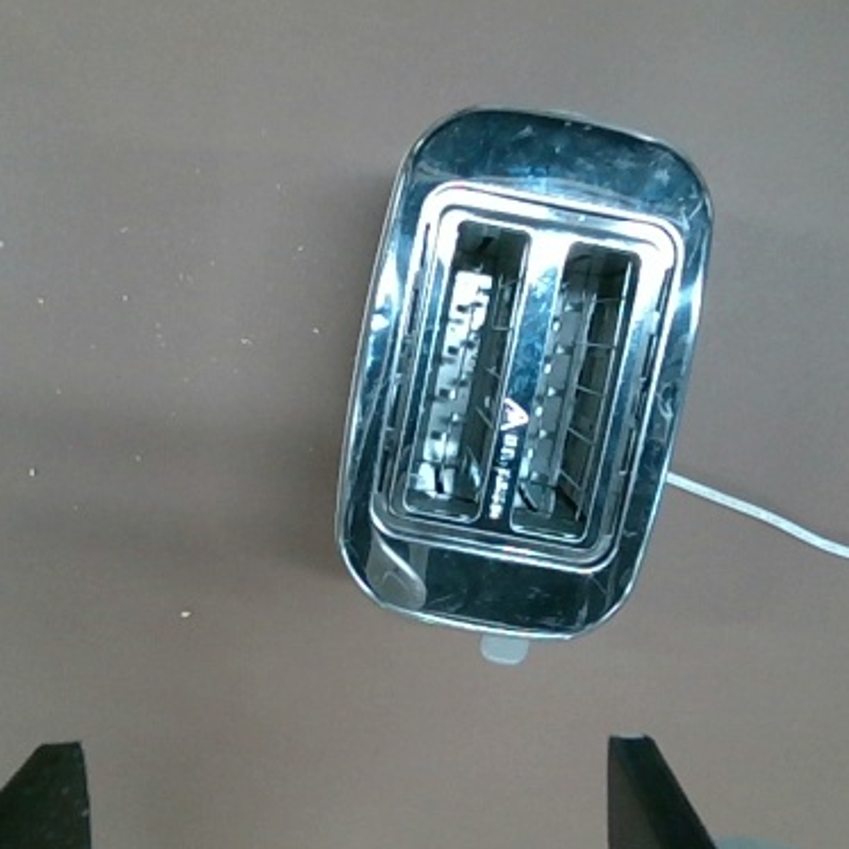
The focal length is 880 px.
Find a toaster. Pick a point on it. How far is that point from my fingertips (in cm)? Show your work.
Where the fingertips would meet: at (347, 754), depth ≈ 16.4 cm
Toaster: at (526, 404), depth ≈ 41.6 cm
Ahead = object depth - fingertip depth = 41.6 - 16.4 = 25.2 cm
Right of the fingertips ≈ 6.8 cm
Down from the fingertips ≈ -7.4 cm
Distance = √(ahead² + right² + down²) = √(25.2² + 6.8² + (-7.4)²) = 27.1 cm
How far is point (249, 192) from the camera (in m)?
0.58
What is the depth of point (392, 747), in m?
0.62
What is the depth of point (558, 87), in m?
0.57
